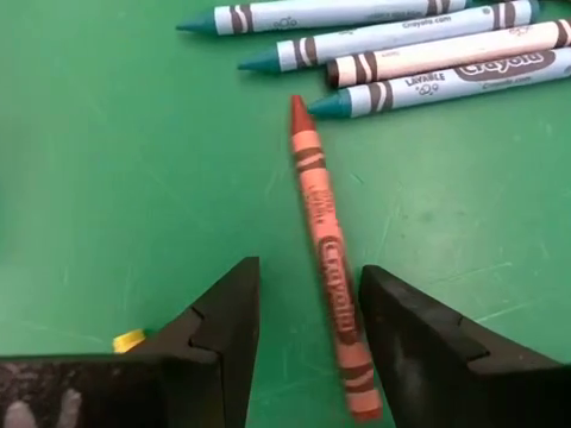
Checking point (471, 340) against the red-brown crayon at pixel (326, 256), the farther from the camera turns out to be the red-brown crayon at pixel (326, 256).
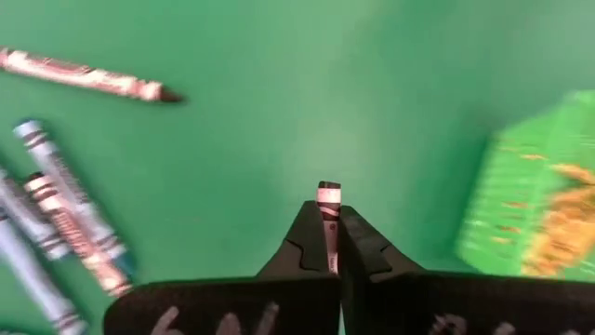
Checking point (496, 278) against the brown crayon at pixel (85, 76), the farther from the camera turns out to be the brown crayon at pixel (85, 76).
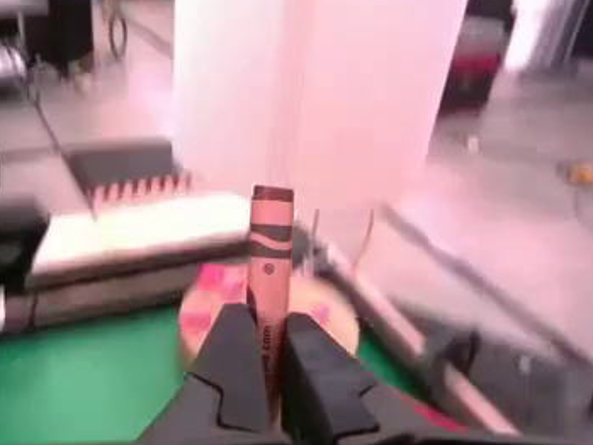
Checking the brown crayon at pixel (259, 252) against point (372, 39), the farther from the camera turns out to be point (372, 39).
